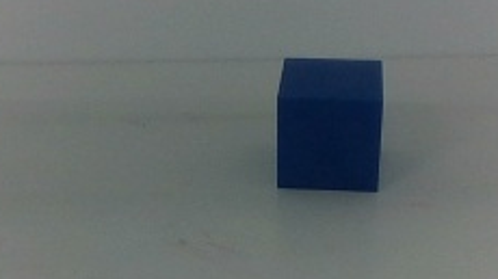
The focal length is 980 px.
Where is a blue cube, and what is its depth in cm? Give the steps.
Position in the image: (330, 124)
Opposite edges: (330, 59), (330, 189)
Span in the image = 189 - 59 = 130 px
Actual span ≈ 6.8 cm
Depth = focal length × actual span / span in the image = 980 × 6.8 / 130 = 51.3 cm
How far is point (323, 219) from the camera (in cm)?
46.7
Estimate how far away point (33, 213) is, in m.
0.477
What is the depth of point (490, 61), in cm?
63.7
